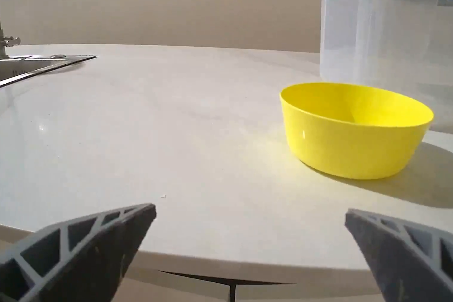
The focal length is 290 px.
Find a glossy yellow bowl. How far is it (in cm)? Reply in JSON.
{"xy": [355, 129], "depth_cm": 17.5}
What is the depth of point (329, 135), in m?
0.185
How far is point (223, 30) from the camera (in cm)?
114.8
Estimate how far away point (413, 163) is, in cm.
23.1
